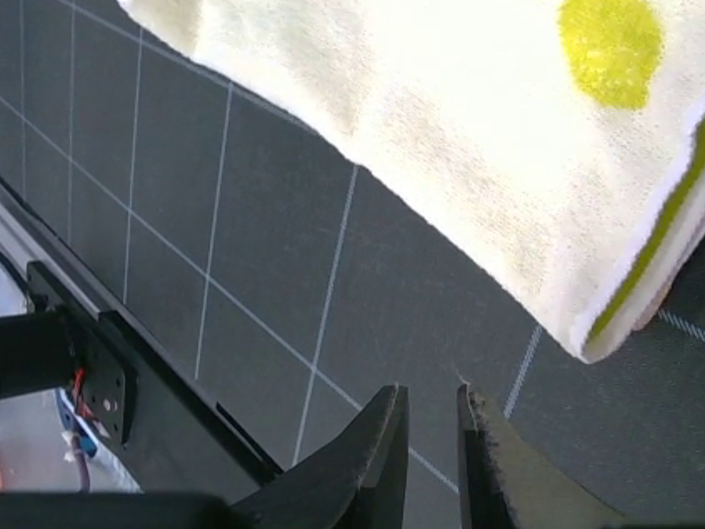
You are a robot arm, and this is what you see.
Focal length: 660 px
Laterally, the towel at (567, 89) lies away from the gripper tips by 0.039 m right.
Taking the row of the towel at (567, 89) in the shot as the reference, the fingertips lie below it.
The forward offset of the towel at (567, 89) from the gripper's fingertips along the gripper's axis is 0.091 m.
